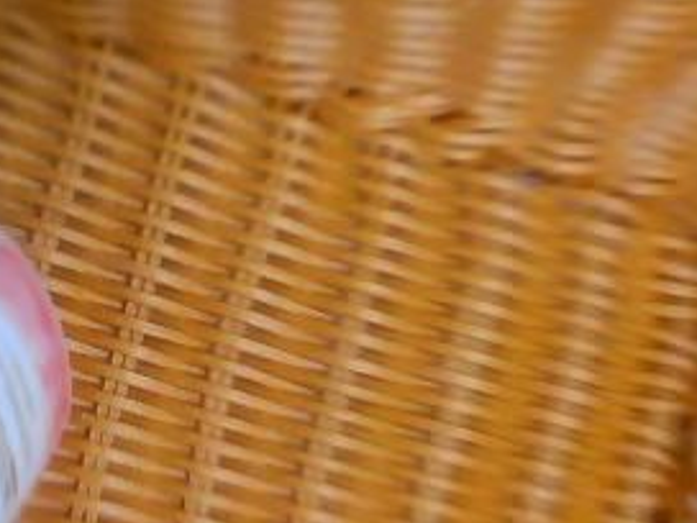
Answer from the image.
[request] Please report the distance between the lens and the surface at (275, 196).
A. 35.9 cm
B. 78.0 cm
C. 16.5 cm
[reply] A
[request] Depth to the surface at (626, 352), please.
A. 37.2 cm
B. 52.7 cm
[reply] A
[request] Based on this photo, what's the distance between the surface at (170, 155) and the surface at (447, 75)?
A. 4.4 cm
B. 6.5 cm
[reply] B
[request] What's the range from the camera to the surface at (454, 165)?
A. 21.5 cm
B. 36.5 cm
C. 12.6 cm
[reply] B
